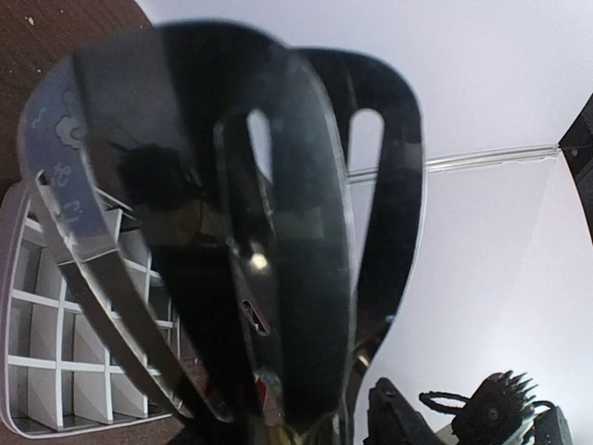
nearer item, the point at (x=233, y=392) vs the point at (x=397, y=359):
The point at (x=233, y=392).
range to the point at (x=472, y=208):
810 mm.
d(the point at (x=515, y=208), the point at (x=397, y=359)):
551 mm.
the point at (x=435, y=261) ↔ the point at (x=233, y=392) distance:
812 mm.
